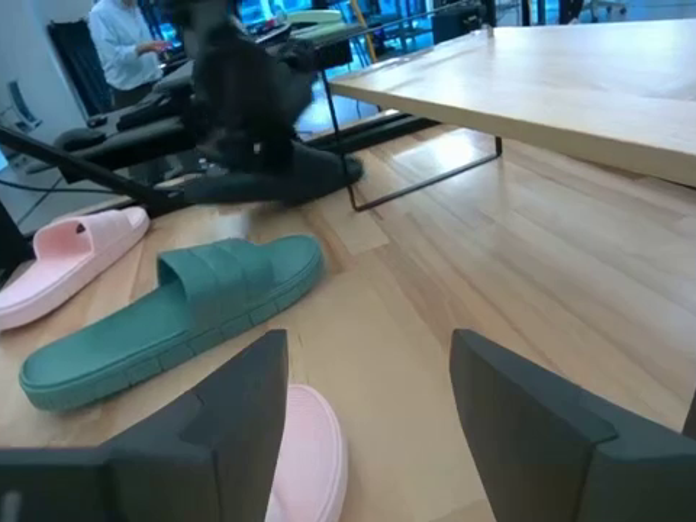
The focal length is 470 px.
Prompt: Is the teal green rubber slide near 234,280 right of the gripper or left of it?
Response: To line up with the teal green rubber slide near 234,280, the gripper must shift left.

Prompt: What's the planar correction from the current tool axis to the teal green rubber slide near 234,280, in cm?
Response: The sideways and vertical offset from the gripper's axis to the teal green rubber slide near 234,280 is 8.9 centimetres left and 8.9 centimetres down.

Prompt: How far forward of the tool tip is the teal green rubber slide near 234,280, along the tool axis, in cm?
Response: The along-axis distance from the fingertips to the teal green rubber slide near 234,280 works out to 25.2 centimetres.

